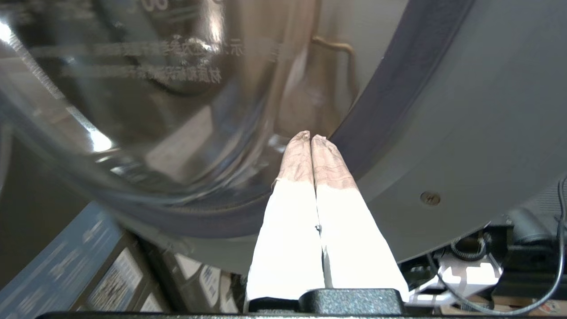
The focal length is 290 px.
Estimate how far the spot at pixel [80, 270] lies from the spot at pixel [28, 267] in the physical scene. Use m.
0.086m
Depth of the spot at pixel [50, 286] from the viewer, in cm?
40.4cm
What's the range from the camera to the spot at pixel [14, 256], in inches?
14.3in
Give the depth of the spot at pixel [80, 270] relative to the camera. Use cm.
45.6cm
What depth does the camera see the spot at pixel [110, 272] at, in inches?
20.5in
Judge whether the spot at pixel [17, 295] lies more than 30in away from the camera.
No
